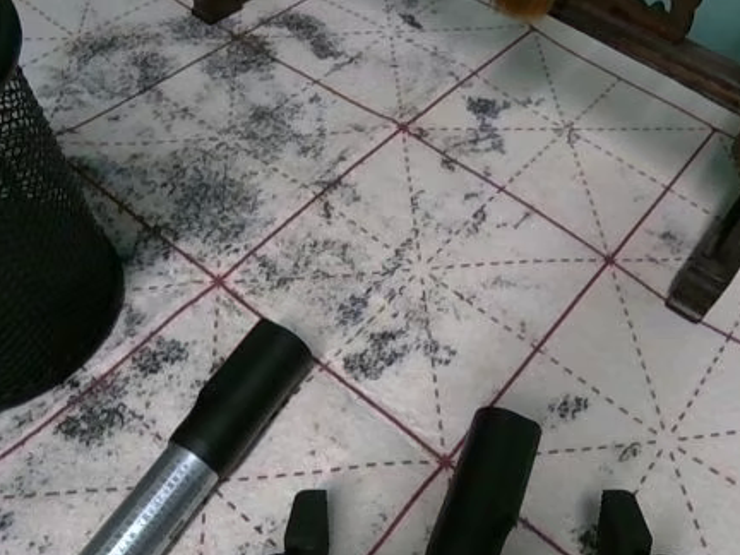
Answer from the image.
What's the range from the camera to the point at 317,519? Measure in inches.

5.9 inches

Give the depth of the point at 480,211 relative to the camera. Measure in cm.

25.4 centimetres

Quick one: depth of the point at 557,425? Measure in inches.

8.0 inches

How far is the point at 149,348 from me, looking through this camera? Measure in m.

0.222 metres

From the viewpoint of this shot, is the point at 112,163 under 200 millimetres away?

No

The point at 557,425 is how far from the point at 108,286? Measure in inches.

5.9 inches

